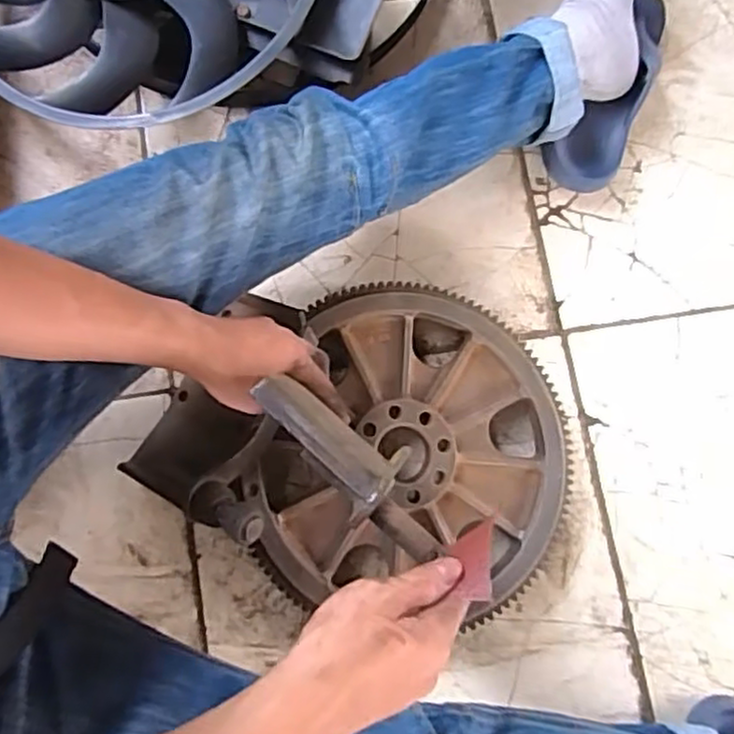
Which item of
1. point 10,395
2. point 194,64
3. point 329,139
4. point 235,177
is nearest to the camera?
point 10,395

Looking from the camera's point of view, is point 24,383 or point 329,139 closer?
point 24,383

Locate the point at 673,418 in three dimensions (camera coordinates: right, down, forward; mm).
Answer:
(312, 45, 779)

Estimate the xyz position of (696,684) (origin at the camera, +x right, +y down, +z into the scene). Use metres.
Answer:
(0.306, 0.293, 0.752)

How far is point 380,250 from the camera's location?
2.429 feet

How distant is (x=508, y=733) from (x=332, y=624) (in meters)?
0.280

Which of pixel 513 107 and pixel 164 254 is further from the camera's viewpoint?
pixel 513 107

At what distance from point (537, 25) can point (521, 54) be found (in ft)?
0.144

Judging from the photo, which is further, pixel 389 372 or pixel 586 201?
pixel 586 201

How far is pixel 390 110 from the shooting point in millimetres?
584

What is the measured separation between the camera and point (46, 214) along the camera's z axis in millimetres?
444

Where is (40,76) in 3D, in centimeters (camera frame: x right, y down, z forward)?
(-35.1, -31.3, 68.0)

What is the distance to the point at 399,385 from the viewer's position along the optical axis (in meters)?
0.689

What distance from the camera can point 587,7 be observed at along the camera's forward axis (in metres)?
0.685

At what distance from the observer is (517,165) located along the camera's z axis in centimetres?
77.4

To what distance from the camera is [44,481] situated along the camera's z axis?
0.661m

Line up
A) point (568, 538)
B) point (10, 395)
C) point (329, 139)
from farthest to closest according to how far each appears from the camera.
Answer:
point (568, 538) > point (329, 139) > point (10, 395)

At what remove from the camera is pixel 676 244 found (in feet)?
2.600

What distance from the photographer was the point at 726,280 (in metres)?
0.797

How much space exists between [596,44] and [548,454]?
41.2cm

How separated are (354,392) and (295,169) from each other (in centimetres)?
24.4

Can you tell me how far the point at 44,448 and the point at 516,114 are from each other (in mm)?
508

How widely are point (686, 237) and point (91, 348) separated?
2.128ft
